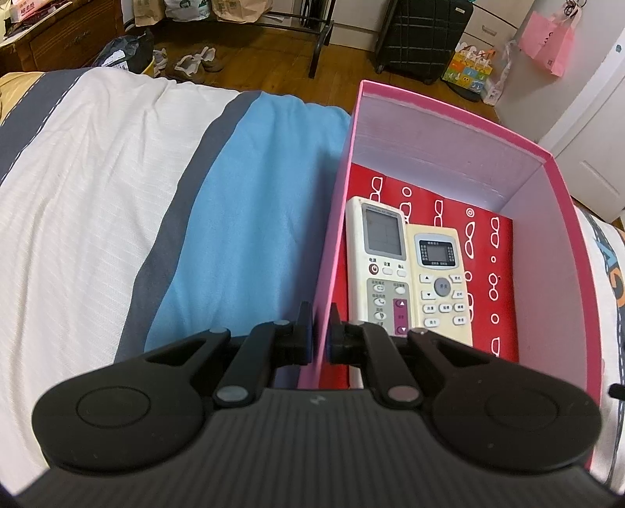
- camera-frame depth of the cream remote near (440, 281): 22.6 cm.
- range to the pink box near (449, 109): 21.4 cm.
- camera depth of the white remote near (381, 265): 20.8 cm.
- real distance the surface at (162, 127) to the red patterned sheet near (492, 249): 39.2 cm.
